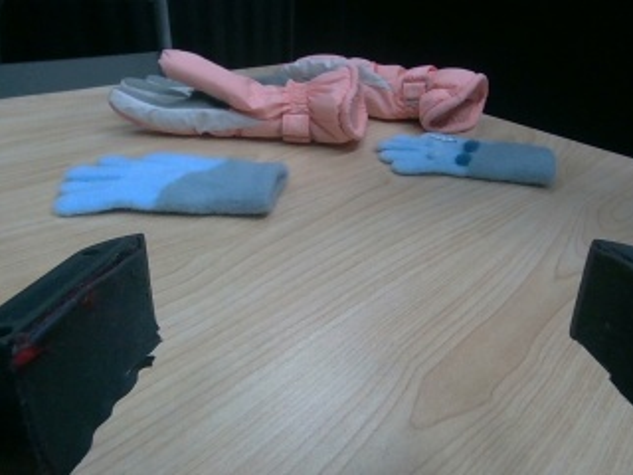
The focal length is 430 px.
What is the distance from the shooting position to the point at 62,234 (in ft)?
0.753

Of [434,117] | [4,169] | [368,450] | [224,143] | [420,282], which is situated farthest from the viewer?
[434,117]

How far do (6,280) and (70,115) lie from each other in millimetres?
242

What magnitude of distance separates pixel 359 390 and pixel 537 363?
76mm

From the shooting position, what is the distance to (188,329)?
0.178 metres

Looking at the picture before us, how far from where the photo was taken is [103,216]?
0.247 meters

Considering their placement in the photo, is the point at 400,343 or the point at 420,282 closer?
the point at 400,343

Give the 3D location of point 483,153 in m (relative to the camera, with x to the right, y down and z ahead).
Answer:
(0.128, -0.064, 0.326)

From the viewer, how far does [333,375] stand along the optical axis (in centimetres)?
16.2

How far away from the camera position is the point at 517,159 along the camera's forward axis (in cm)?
31.9

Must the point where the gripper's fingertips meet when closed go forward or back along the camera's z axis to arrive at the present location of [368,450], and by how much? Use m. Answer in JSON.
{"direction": "forward", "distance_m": 0.024}

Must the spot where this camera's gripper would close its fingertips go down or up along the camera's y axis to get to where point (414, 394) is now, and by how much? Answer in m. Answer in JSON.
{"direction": "down", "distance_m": 0.050}

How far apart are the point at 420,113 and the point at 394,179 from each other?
0.116 meters

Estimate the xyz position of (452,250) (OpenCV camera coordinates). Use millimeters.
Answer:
(76, 7, 238)

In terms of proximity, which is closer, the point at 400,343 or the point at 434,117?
the point at 400,343

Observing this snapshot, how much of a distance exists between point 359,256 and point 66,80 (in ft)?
3.155

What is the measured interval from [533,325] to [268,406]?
0.123 m

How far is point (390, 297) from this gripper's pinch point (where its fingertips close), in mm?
94

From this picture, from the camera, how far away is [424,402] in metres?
0.154

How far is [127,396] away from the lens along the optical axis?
5.85 inches

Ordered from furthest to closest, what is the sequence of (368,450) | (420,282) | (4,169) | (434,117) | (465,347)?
(434,117) > (4,169) > (420,282) > (465,347) > (368,450)

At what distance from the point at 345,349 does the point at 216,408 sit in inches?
2.15

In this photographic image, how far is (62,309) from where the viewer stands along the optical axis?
2.44 inches

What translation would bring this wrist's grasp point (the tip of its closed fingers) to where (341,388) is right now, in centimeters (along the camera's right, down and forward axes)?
(-0.2, 4.8, 4.4)

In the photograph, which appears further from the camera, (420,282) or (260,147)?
(260,147)

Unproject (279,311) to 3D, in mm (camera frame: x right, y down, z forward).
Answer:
(-16, 33, 190)

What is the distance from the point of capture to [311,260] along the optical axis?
22.3cm
